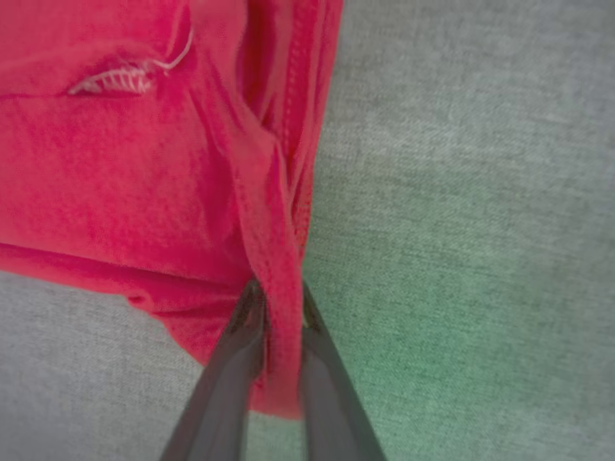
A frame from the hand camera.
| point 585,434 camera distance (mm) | 100 |
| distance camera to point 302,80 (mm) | 86 |
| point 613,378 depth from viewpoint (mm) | 100 |
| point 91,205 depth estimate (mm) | 95 |
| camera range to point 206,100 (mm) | 88 |
